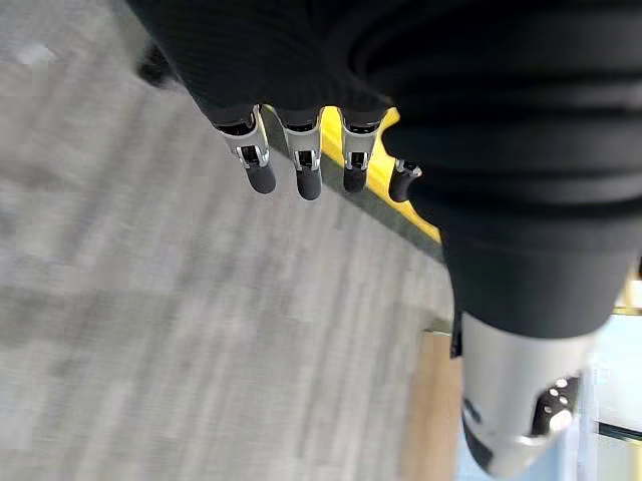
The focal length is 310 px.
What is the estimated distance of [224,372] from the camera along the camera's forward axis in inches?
22.79

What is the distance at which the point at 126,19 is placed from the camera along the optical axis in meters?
0.501

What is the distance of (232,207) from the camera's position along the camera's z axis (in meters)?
0.595

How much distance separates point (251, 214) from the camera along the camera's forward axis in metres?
0.619

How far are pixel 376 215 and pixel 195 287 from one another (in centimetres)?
50.2

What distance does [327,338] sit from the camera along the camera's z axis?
0.742 meters

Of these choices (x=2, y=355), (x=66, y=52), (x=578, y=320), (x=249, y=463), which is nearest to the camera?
(x=578, y=320)

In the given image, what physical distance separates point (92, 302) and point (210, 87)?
0.500 m

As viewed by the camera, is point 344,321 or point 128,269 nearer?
point 128,269

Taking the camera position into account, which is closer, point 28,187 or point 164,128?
point 28,187

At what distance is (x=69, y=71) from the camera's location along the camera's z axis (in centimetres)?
45.5

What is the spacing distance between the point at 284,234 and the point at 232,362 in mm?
271

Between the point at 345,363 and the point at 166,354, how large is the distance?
1.372ft

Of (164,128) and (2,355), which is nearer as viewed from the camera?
(2,355)

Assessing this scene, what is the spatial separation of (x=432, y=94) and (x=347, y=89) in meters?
0.033

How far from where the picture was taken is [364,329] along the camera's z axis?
2.702 ft

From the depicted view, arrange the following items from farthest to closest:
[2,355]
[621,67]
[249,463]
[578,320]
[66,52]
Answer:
[249,463], [66,52], [2,355], [578,320], [621,67]

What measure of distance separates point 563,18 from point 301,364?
712 mm

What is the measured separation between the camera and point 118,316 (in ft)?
1.570

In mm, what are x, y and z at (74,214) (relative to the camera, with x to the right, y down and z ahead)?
(-363, -63, 452)

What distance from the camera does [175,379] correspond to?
1.723 feet

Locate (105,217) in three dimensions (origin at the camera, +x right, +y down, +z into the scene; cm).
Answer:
(-33.4, -6.1, 47.4)

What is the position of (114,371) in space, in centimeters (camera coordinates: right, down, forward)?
(-32.0, 17.0, 47.3)
